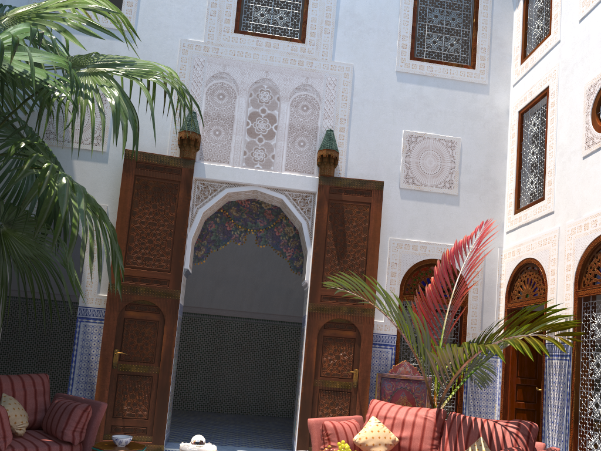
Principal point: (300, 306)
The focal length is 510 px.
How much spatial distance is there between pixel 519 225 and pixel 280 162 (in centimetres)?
216

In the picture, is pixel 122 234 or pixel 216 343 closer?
pixel 122 234

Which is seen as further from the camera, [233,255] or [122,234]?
[233,255]

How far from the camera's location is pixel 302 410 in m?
4.32

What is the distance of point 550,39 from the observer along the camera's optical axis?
427cm

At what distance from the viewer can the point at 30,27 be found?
7.61 ft

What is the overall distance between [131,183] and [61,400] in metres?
1.94

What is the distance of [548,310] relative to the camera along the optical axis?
2.73 meters

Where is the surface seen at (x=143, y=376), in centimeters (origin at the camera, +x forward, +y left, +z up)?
(419, 128, -57)

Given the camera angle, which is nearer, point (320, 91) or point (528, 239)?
point (528, 239)

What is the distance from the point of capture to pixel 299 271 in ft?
15.7

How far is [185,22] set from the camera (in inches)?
180

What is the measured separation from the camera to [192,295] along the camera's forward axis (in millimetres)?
7106

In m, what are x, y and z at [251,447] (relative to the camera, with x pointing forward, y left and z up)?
(4.64, 0.44, -1.27)

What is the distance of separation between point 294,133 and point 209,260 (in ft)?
9.80

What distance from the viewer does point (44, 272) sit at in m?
4.21

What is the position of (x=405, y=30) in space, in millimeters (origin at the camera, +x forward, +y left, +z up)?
(4814, -986, 2582)

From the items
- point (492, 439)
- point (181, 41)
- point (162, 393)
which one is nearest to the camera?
point (492, 439)

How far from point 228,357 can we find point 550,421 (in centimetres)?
436

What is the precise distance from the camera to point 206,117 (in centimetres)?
452

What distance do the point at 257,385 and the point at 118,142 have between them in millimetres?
3793

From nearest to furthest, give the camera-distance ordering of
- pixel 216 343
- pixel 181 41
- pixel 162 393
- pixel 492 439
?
pixel 492 439 < pixel 162 393 < pixel 181 41 < pixel 216 343

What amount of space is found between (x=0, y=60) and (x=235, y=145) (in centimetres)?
237
